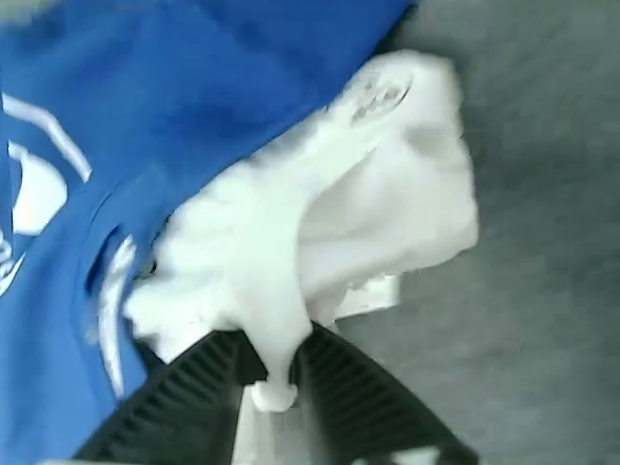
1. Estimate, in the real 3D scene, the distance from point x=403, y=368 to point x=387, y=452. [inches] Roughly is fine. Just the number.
6
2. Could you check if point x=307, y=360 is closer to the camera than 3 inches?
no
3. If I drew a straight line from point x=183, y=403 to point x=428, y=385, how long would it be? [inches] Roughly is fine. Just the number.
6
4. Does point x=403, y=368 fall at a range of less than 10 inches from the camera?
yes
